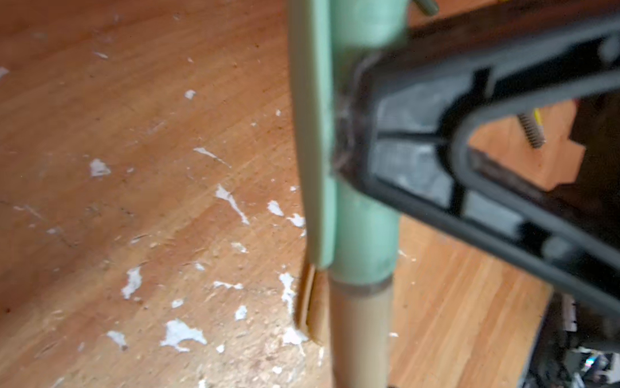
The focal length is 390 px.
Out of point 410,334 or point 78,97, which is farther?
point 410,334

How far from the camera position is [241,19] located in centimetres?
21.0

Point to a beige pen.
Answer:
(358,337)

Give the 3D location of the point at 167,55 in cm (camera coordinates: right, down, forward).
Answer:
(-6.4, -6.0, 18.6)

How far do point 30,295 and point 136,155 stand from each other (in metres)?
0.061

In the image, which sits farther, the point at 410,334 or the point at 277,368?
the point at 410,334

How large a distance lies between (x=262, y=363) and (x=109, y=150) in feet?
0.376

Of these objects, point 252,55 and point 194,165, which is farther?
point 252,55

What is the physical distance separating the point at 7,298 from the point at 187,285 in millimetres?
60

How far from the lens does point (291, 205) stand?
0.214m

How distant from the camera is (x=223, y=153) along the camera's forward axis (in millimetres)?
196

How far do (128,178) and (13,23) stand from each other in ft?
0.213

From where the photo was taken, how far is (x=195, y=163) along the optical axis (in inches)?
7.39

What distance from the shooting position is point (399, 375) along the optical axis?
9.67 inches

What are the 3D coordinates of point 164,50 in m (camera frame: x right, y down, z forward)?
(-0.065, -0.062, 0.186)

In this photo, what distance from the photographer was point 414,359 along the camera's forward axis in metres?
0.255

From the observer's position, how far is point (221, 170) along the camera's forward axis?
0.638 feet

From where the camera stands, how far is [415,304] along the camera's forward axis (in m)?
0.262
